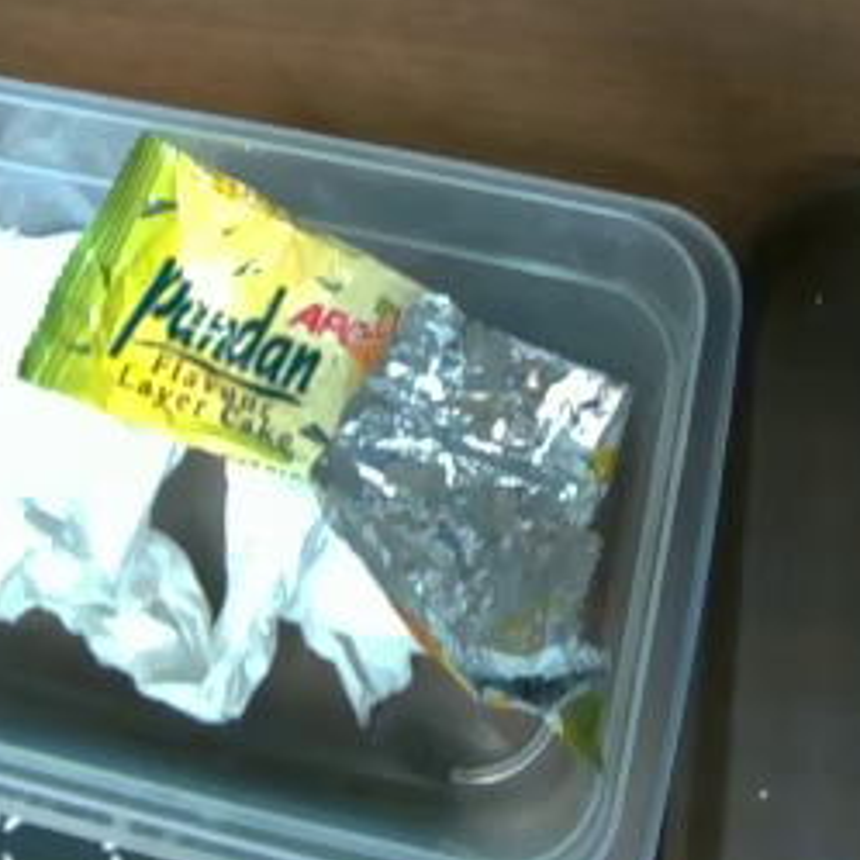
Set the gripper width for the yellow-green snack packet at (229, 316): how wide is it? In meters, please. About 0.065 meters.
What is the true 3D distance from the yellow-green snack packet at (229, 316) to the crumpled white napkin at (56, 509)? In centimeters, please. Around 6.2 centimeters, point to point.
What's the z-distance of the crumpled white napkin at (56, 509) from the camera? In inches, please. It's roughly 10.0 inches from the lens.
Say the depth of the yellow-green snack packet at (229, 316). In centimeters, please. Close to 24.2 centimeters.
